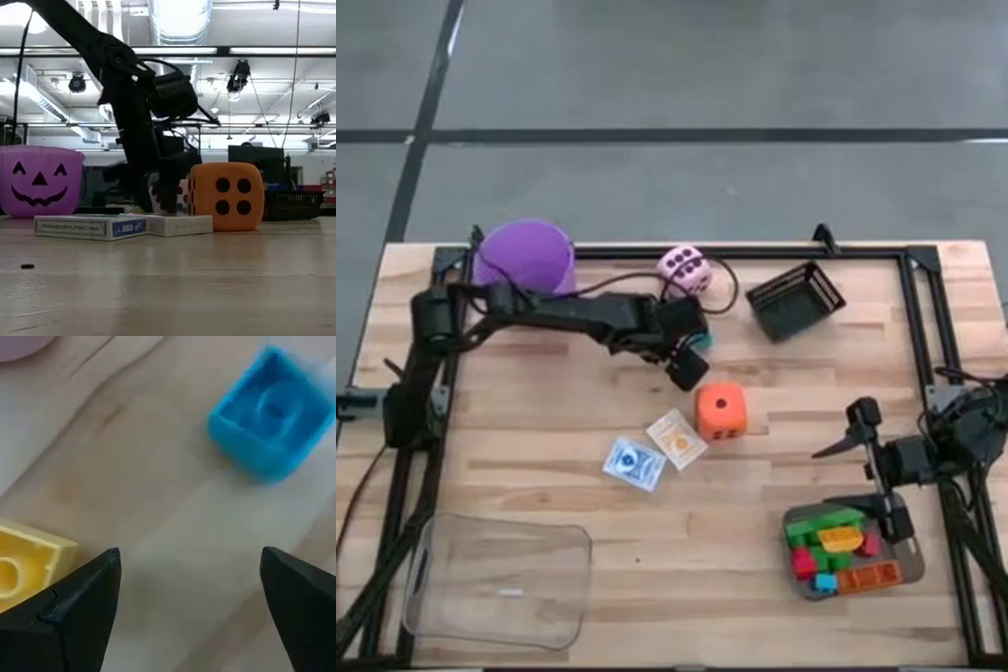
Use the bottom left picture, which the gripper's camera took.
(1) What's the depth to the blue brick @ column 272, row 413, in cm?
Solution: Estimated at 10.6cm.
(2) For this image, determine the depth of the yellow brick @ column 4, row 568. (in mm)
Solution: 98mm.
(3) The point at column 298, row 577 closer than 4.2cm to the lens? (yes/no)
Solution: No.
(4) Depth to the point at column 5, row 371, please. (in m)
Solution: It's about 0.123m away.
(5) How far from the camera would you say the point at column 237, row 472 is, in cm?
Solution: Roughly 12.0cm.
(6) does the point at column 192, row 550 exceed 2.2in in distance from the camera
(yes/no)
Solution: Yes.
